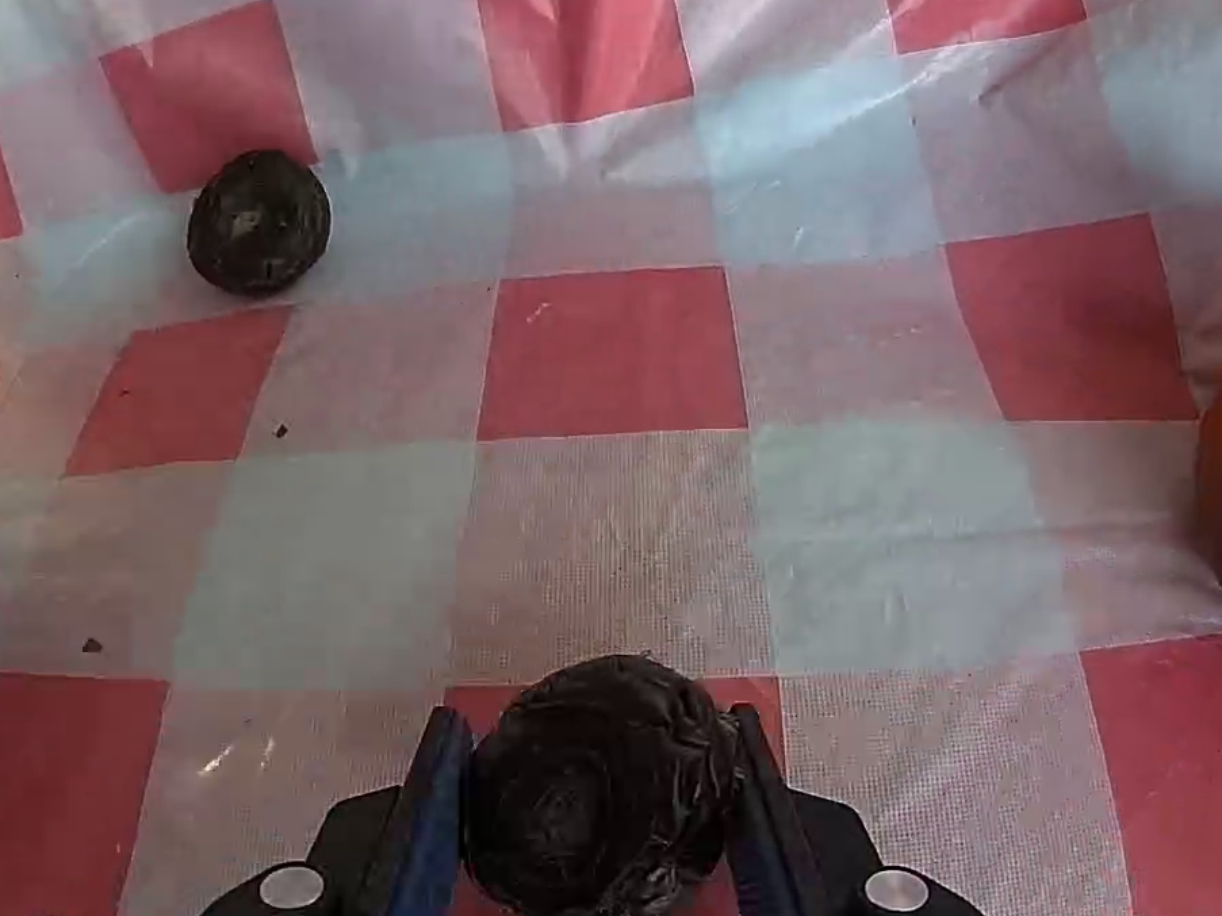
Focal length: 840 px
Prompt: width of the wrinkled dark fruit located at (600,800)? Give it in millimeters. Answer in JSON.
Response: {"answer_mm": 35}

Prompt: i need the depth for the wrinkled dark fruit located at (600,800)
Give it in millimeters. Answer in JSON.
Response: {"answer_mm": 100}

